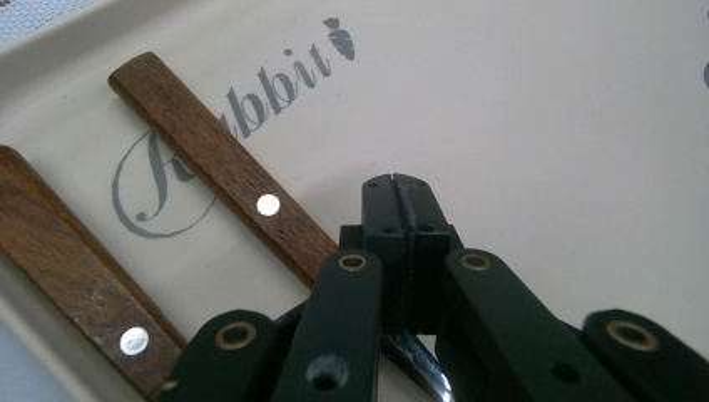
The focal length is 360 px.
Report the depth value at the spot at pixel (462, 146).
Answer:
13.3 cm
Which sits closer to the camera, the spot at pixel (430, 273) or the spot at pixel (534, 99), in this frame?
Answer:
the spot at pixel (430, 273)
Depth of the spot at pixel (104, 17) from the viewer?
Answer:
11.1 cm
